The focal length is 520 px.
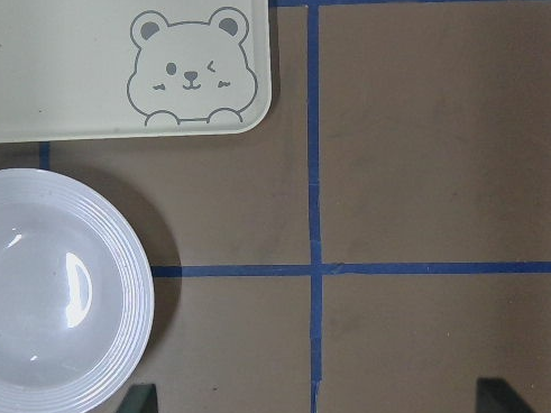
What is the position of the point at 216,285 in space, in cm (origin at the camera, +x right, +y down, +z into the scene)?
(-5.4, 7.2, 47.2)

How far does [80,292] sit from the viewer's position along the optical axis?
47.2cm

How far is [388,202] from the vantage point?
0.461 metres

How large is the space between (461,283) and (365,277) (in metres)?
0.086

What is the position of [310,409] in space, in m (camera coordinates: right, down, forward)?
(0.032, 0.185, 0.476)

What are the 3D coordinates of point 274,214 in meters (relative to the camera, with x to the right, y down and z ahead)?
(-0.001, 0.008, 0.466)

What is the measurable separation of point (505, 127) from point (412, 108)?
3.28 inches

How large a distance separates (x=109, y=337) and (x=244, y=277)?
13.0cm

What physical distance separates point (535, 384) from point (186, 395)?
12.48 inches

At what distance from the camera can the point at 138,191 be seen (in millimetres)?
469

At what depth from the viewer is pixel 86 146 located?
0.468 meters

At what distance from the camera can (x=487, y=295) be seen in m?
0.463

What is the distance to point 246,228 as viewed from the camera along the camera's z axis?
46.8cm

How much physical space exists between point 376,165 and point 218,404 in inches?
10.30

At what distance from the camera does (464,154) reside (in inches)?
17.94

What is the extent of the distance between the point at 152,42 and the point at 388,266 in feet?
0.950

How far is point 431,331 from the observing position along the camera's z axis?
46.7 centimetres

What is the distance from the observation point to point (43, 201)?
1.462 ft
